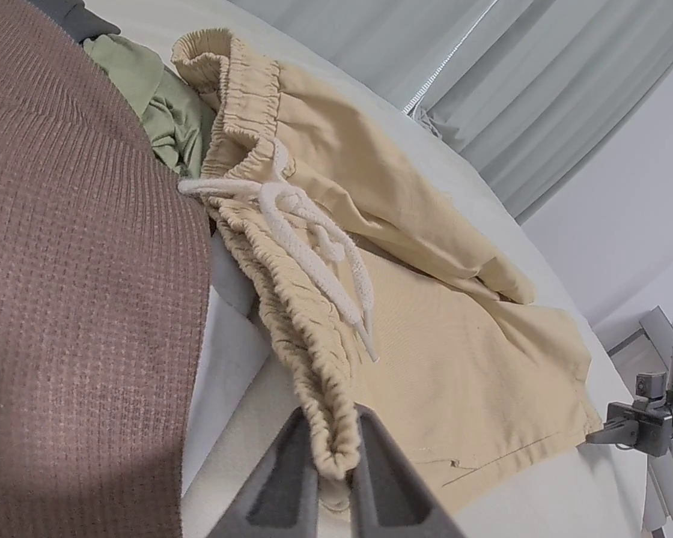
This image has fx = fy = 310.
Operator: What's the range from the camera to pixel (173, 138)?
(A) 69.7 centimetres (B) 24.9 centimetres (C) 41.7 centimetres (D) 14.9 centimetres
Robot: D
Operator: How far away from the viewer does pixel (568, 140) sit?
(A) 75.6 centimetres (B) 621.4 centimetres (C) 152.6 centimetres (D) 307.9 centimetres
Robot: C
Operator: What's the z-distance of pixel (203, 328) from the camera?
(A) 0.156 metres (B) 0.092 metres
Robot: B
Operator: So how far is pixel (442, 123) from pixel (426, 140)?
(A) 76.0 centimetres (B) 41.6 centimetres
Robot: B
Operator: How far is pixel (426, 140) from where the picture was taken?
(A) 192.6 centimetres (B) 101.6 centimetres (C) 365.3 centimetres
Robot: B
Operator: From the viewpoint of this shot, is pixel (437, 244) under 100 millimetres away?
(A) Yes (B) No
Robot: B
